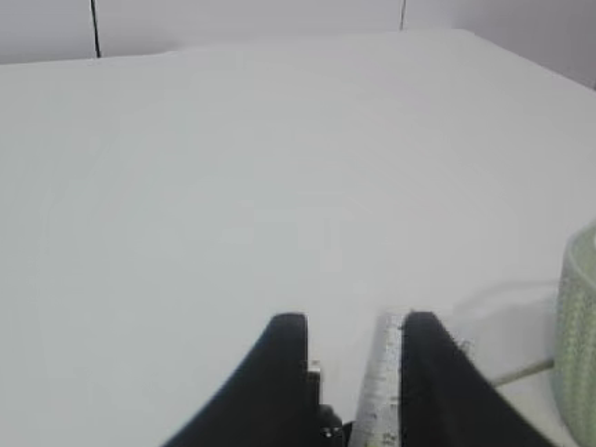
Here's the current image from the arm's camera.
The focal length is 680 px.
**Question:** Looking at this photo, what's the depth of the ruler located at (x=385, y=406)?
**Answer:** 7.5 inches.

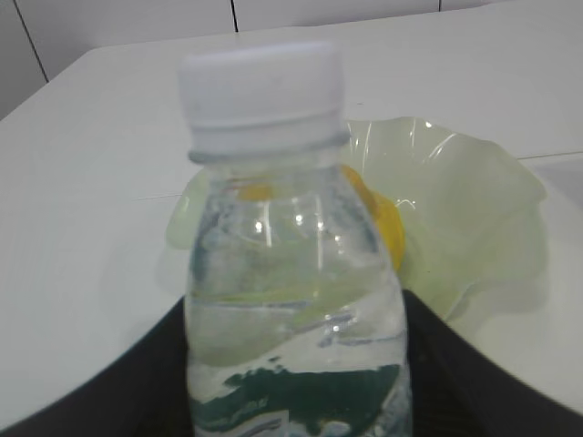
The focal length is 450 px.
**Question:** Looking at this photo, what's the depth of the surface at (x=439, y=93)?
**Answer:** 21.1 inches.

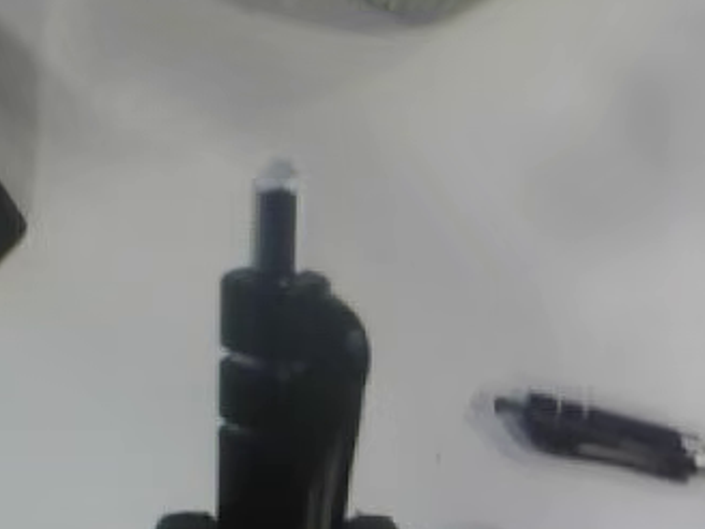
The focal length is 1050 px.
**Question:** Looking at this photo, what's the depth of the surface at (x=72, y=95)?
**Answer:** 13.0 inches.

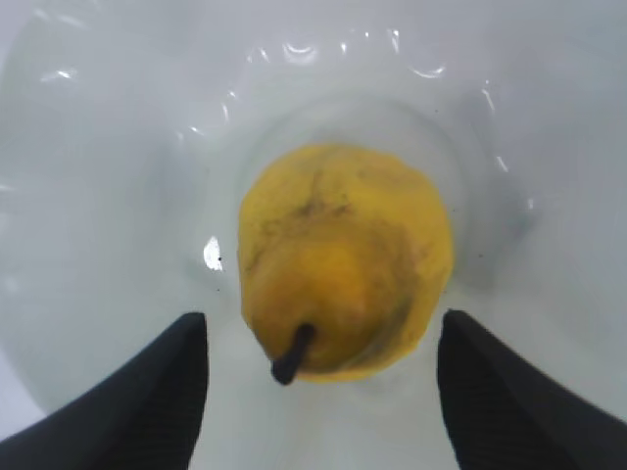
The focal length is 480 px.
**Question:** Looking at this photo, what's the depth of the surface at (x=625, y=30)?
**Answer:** 6.0 inches.

